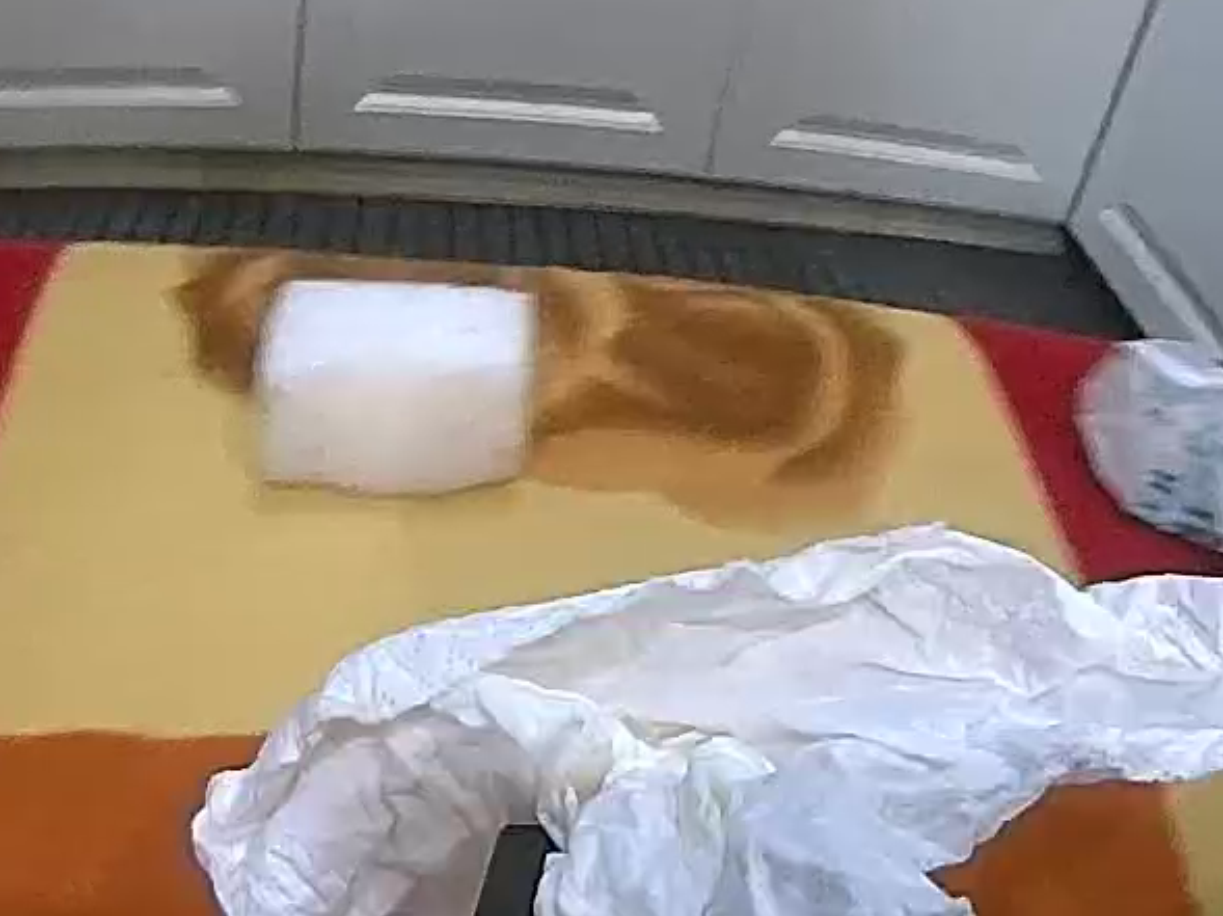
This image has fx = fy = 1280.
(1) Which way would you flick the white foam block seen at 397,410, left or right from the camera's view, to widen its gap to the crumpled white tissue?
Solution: Left
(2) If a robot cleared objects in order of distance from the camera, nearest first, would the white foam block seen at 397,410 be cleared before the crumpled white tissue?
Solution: No
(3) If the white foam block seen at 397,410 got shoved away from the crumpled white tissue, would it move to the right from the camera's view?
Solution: No
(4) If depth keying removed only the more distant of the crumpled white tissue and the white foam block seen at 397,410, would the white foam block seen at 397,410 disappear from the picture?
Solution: Yes
